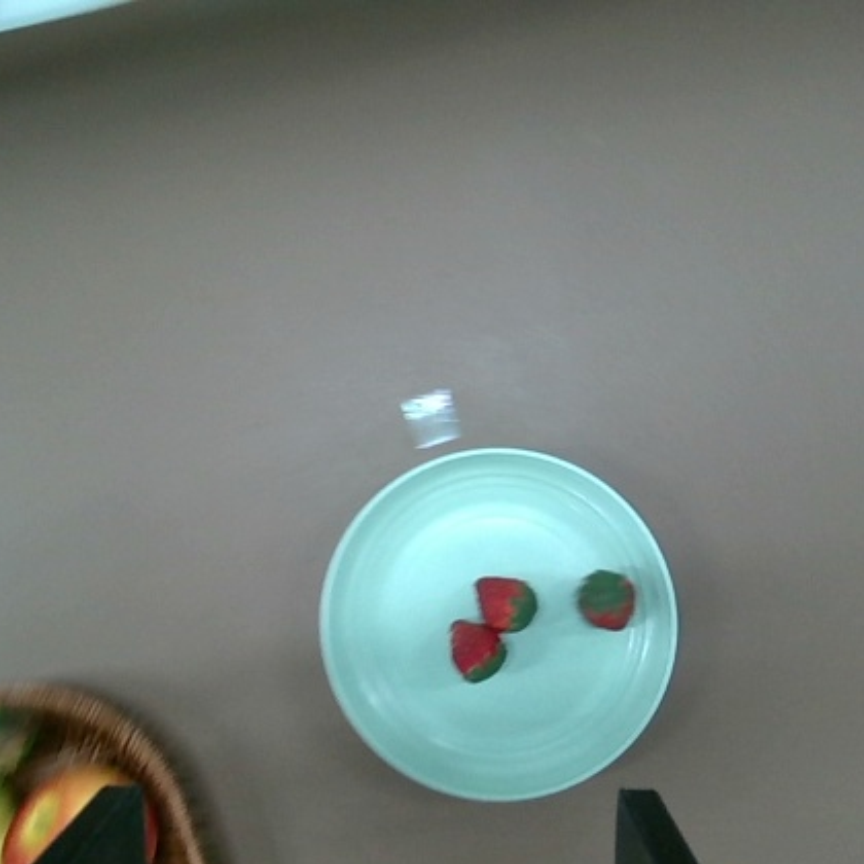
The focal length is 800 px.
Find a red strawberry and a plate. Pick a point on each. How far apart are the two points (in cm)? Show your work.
Red strawberry: at (507, 601), depth ≈ 43.6 cm
Plate: at (577, 690), depth ≈ 45.8 cm
Difference in the image plane ≈ 6.8 cm
Depth difference = 45.8 − 43.6 = 2.2 cm
Straight-line distance = √(difference in the image plane² + depth difference²) = √(6.8² + 2.2²) = 7.1 cm
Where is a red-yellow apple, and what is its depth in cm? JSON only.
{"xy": [60, 797], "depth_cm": 42.8}
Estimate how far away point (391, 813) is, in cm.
47.3
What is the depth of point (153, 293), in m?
0.475
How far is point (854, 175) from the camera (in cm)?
44.8
